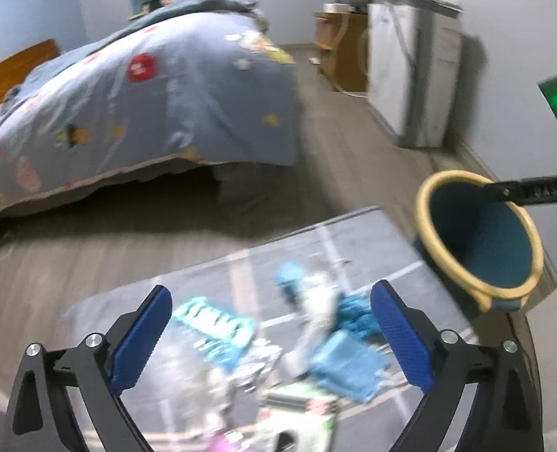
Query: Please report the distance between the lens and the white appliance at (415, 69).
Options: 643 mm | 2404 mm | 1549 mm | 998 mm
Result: 643 mm
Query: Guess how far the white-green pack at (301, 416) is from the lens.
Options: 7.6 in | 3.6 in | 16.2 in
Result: 7.6 in
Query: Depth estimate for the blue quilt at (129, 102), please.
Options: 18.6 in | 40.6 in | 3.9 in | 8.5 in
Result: 18.6 in
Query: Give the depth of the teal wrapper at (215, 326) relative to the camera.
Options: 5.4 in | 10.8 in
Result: 10.8 in
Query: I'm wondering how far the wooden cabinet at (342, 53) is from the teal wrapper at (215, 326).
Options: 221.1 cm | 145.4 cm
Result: 145.4 cm
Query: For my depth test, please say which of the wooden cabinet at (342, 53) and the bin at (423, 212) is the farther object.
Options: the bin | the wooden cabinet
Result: the wooden cabinet
